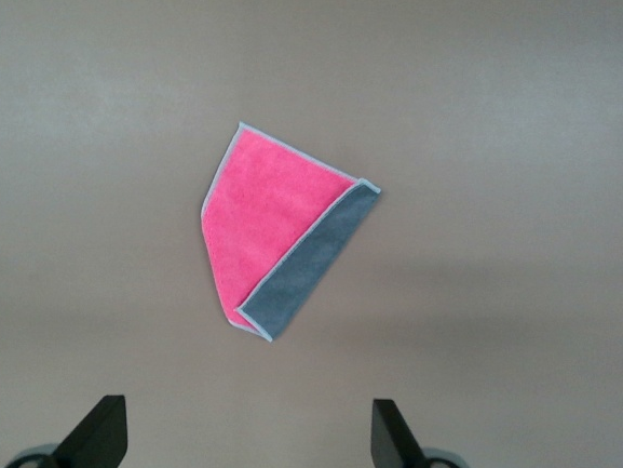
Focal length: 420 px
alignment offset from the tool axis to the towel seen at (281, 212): Right: 1.6 centimeters, then up: 7.0 centimeters
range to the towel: 54.0 centimeters
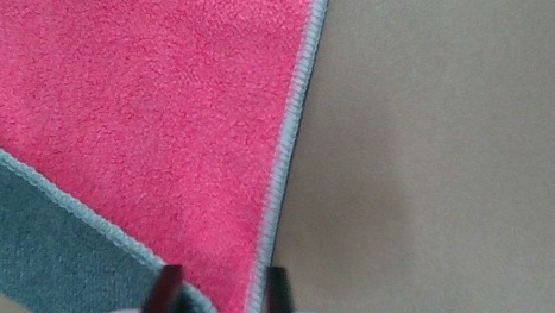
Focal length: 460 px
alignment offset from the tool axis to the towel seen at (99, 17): Left: 5.1 centimeters, then up: 10.3 centimeters
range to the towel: 18.2 centimeters
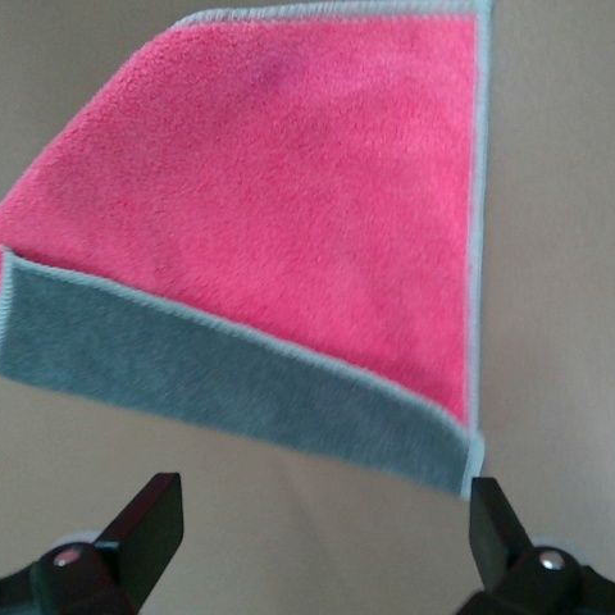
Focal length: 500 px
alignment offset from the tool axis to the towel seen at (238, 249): Left: 4.4 centimeters, then up: 7.9 centimeters
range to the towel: 22.0 centimeters
